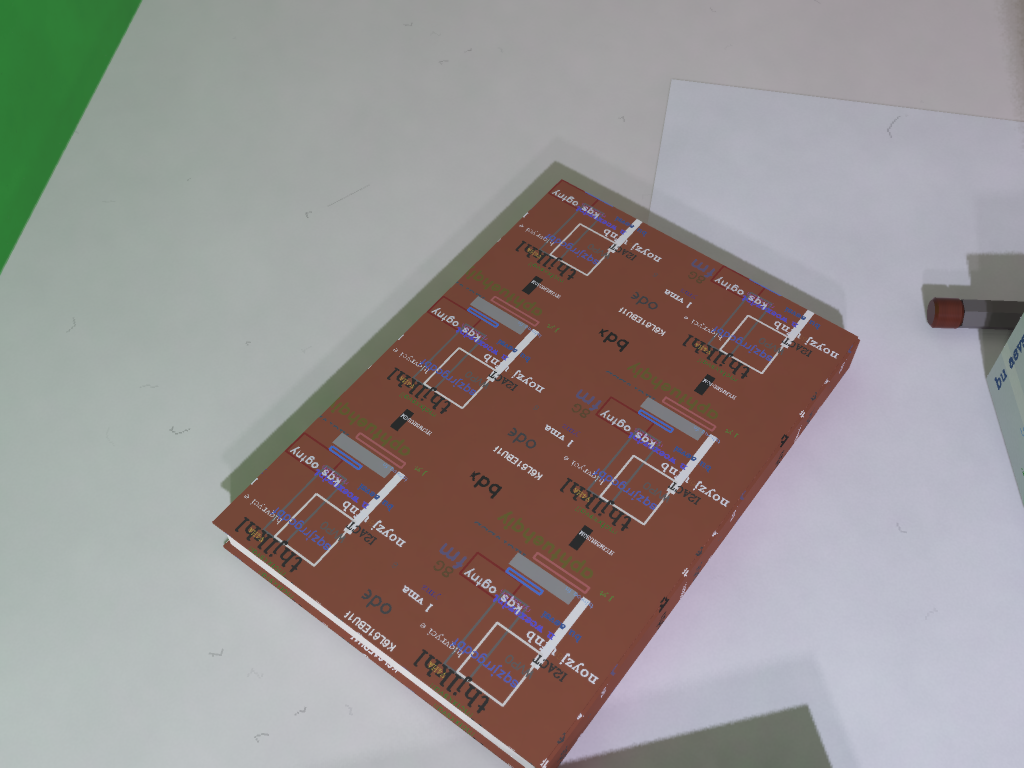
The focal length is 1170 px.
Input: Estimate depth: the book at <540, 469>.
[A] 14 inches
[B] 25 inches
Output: A
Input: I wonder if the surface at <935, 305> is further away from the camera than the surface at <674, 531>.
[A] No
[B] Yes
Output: B
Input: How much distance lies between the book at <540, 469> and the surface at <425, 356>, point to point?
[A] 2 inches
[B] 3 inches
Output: A
